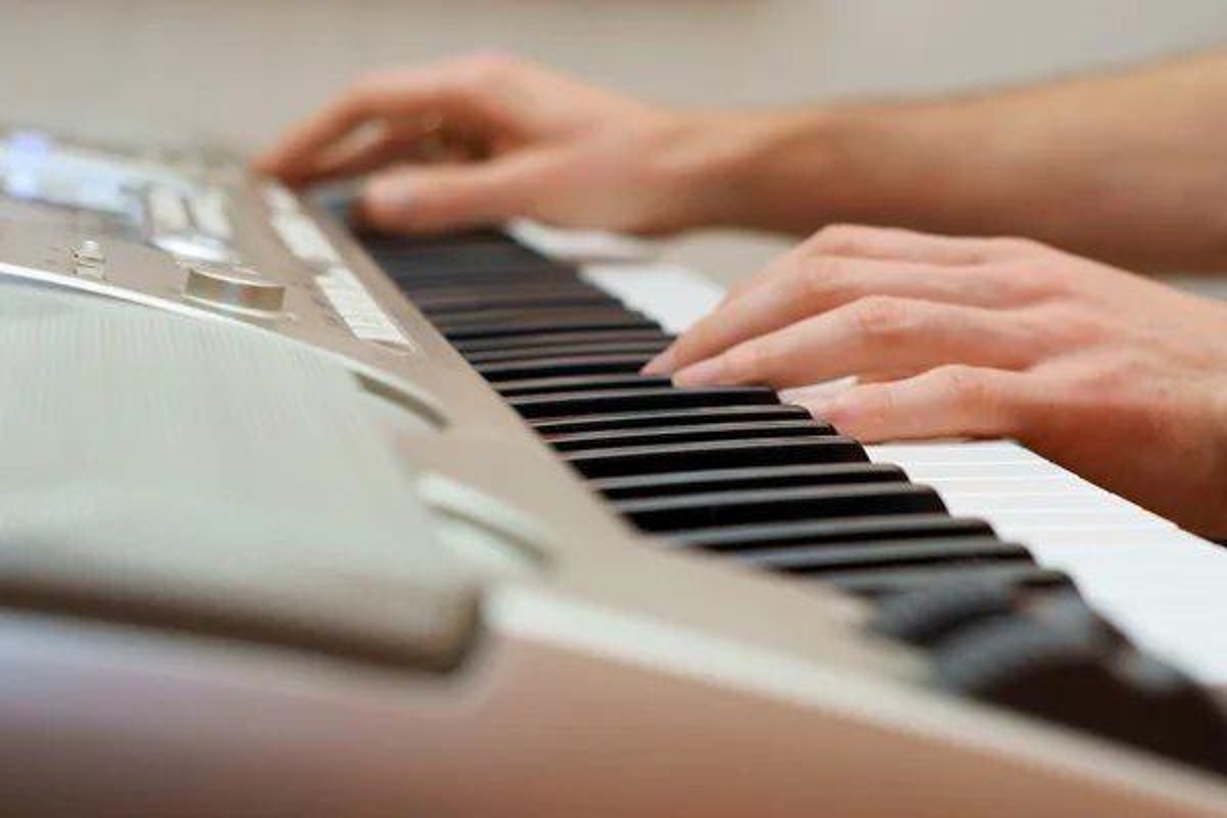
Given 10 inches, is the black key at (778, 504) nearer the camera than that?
nope
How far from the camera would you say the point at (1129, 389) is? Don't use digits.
twenty-nine inches
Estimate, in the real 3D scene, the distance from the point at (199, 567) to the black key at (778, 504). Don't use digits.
seven inches
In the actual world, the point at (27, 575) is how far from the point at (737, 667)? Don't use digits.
six inches
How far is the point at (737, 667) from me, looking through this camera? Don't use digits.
twenty inches
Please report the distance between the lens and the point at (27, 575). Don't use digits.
twenty inches
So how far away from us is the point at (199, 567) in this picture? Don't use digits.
twenty inches
